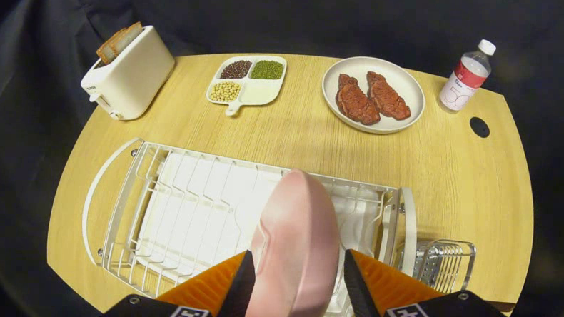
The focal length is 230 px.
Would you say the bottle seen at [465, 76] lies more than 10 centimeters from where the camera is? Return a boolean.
true
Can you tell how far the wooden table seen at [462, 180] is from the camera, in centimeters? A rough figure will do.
30 centimeters
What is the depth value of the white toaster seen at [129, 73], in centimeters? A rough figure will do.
37 centimeters
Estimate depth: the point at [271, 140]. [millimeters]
385 millimeters
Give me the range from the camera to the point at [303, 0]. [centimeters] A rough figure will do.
40 centimeters
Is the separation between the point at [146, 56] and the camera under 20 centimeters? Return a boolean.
false
